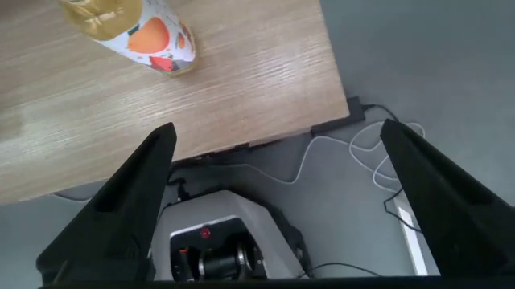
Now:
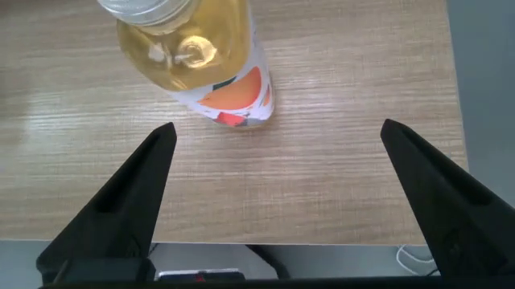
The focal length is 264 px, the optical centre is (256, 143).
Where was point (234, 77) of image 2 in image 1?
[138, 23]
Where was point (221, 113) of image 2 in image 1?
[151, 58]
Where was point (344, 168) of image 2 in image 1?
[254, 83]
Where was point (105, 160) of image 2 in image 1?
[89, 121]
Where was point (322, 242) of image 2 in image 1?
[250, 137]
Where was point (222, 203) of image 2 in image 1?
[178, 128]
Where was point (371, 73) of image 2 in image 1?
[261, 11]
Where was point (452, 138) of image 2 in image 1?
[322, 45]
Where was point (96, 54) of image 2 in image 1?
[60, 44]
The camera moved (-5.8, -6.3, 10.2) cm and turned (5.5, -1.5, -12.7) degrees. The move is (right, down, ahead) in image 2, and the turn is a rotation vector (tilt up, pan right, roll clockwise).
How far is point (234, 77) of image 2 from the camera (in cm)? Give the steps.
Match in image 1: (138, 23)
Lens distortion: small
With the camera's turn undone = (138, 23) rotated by (-5.5, 1.5, 12.7) degrees = (176, 32)
Disparity in x = 176 − 234 = -58 px
Pixels from centre = 176 − 256 = -80 px
Depth = (focal length × move right − pixels from centre × move ahead) ÷ disparity = (264 × (-5.8) − (-80) × 10.2) ÷ (-58) = (-1531.2 − (-816)) ÷ (-58) = -715.2 ÷ (-58) = 12.3 cm
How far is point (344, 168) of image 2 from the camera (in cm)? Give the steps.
Match in image 1: (254, 83)
Lens distortion: small
With the camera's turn undone = (254, 83) rotated by (-5.5, 1.5, 12.7) degrees = (271, 111)
Disparity in x = 271 − 344 = -73 px
Pixels from centre = 271 − 256 = 15 px
Depth = (focal length × move right − pixels from centre × move ahead) ÷ disparity = (264 × (-5.8) − 15 × 10.2) ÷ (-73) = (-1531.2 − 153) ÷ (-73) = -1684.2 ÷ (-73) = 23.1 cm
